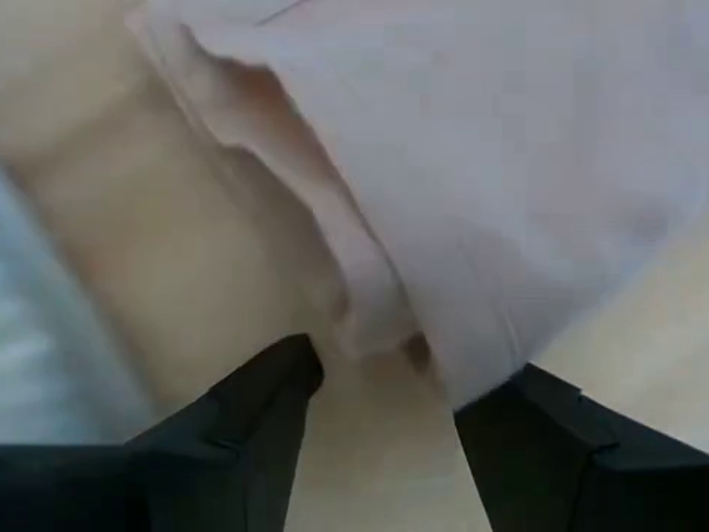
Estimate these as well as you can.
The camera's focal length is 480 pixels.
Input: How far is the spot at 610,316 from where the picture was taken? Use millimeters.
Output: 115 millimeters from the camera.
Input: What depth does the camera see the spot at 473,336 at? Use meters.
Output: 0.089 meters or so.
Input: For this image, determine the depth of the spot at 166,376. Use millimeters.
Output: Roughly 105 millimeters from the viewpoint.
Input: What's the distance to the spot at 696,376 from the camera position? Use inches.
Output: 4.5 inches, roughly.
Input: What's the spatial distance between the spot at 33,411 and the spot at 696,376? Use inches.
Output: Roughly 5.9 inches in a straight line.
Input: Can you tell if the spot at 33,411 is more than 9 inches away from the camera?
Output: no
